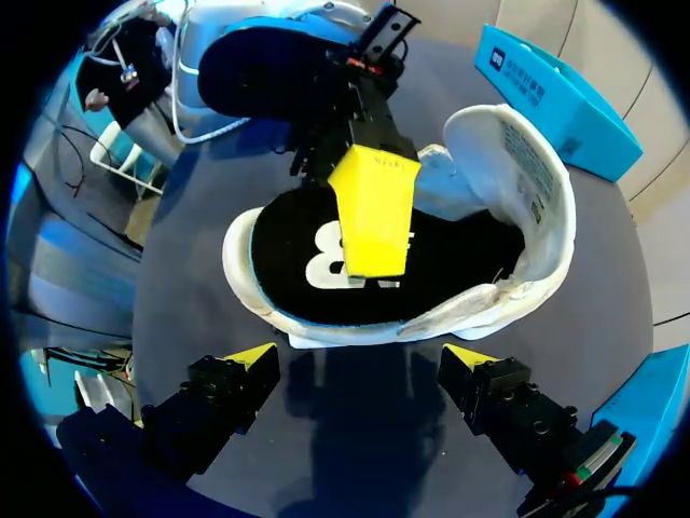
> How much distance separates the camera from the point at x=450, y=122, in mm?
77
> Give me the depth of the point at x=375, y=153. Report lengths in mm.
66
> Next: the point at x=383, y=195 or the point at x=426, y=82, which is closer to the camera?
point at x=383, y=195
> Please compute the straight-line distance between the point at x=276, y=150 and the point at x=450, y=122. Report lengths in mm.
253
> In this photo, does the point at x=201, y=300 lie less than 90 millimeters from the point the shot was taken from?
No.
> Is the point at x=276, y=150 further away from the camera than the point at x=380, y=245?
Yes.
